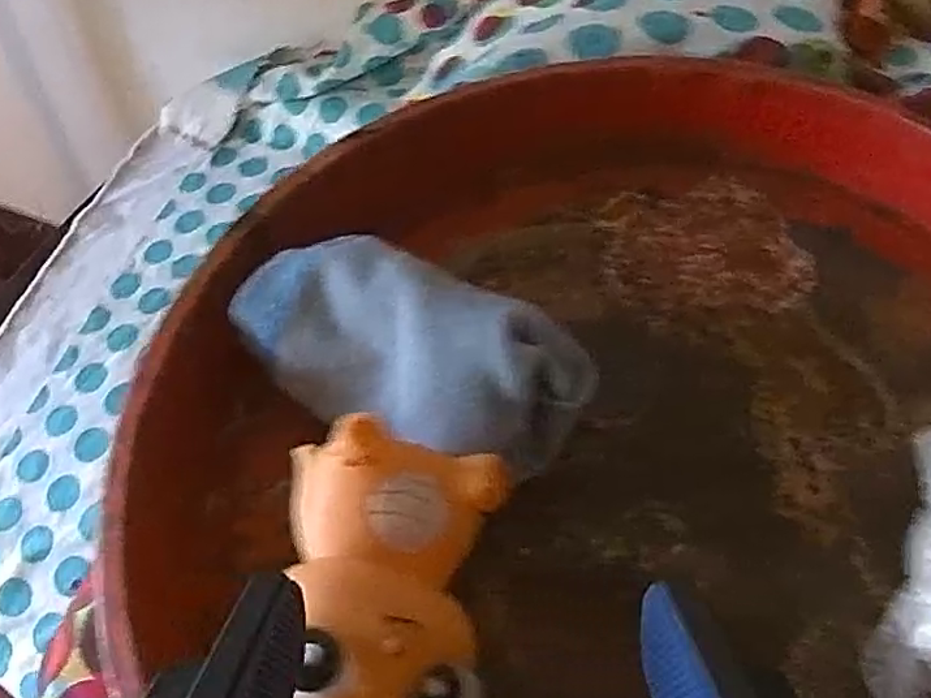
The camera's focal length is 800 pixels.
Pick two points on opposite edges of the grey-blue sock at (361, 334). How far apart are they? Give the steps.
Actual size ≈ 10.3 cm
Endpoints: (242, 283), (574, 425)
Apparent size = √((574 − 242)² + (425 − 283)²) = 361 px
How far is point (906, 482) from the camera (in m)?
0.211
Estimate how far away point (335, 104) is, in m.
0.561
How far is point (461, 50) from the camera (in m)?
0.394
